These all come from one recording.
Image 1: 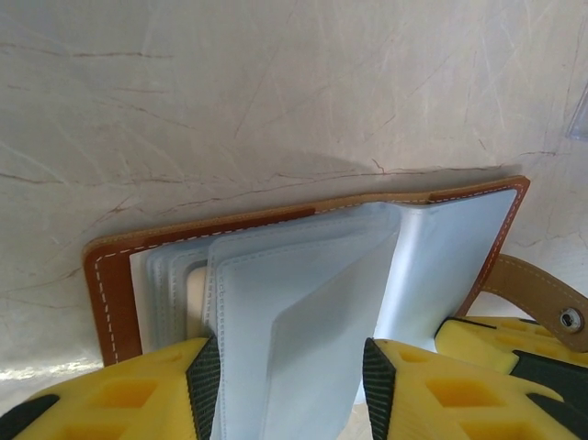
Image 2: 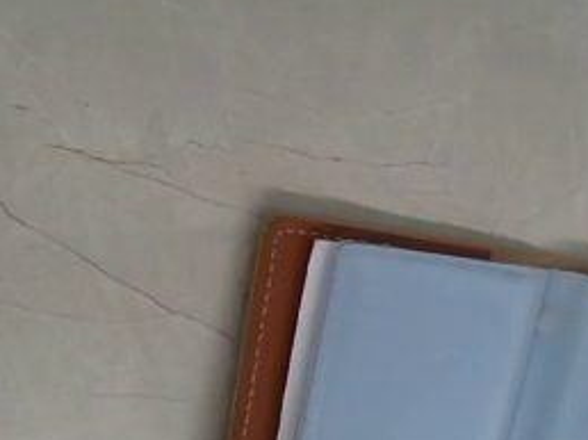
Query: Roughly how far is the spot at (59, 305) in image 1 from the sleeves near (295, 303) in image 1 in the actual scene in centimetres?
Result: I'd say 5.9 centimeters.
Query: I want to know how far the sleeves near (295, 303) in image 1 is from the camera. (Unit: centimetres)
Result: That's 10.2 centimeters.
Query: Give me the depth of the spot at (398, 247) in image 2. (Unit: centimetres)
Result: 20.7 centimeters or so.
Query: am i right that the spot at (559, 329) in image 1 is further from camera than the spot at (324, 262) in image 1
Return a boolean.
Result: True
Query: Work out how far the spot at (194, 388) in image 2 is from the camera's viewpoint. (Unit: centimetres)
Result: I'd say 19.4 centimeters.
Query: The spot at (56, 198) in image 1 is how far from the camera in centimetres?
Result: Roughly 7.3 centimeters from the viewpoint.
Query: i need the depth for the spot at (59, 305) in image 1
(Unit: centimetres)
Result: Maybe 8.4 centimeters.
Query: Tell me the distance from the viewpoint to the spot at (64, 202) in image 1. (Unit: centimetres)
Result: I'd estimate 7.4 centimeters.
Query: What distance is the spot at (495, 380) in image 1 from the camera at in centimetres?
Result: About 6.7 centimeters from the camera.
